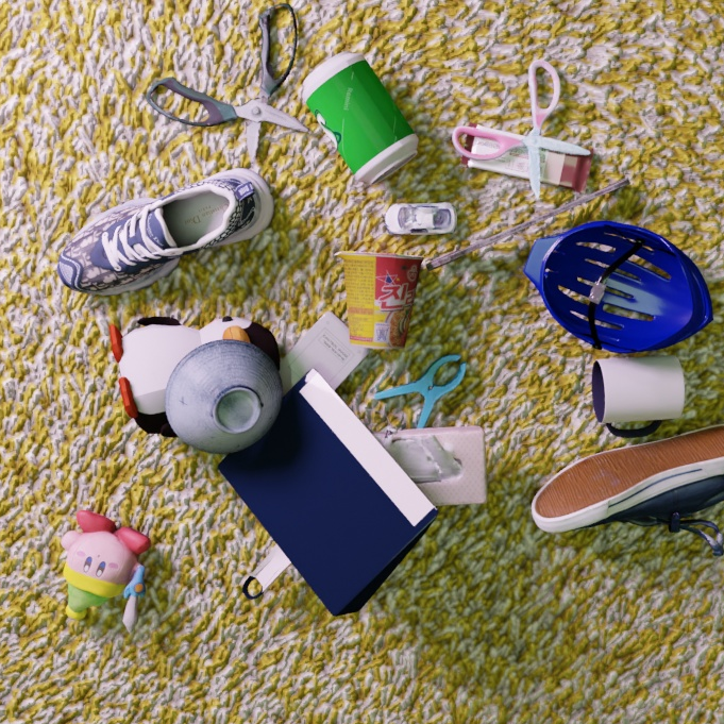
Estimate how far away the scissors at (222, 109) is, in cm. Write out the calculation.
Edges: (148, 103), (294, 10)
True size parallel to the image plane ~ 20.9 cm
Apparent size = sqrt((294 - 148)**2 + (103 - 10)**2) = 173 px
Focal length ~ 980 px
Distance = focal length * true size / apparent size = 980 * 20.9 / 173 = 118.4 cm
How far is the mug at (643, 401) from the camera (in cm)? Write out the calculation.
Edges: (592, 396), (685, 396)
True size parallel to the image plane ~ 11.5 cm
Apparent size = 685 - 592 = 93 px
Distance = focal length * true size / apparent size = 980 * 11.5 / 93 = 121.2 cm
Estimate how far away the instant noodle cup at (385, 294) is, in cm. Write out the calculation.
Edges: (378, 253), (378, 349)
True size parallel to the image plane ~ 11.5 cm
Apparent size = 349 - 253 = 96 px
Distance = focal length * true size / apparent size = 980 * 11.5 / 96 = 117.4 cm
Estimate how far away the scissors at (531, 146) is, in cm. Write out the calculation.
Edges: (452, 132), (585, 188)
True size parallel to the image plane ~ 17.6 cm
Apparent size = sqrt((585 - 452)**2 + (188 - 132)**2) = 144 px
Distance = focal length * true size / apparent size = 980 * 17.6 / 144 = 119.8 cm
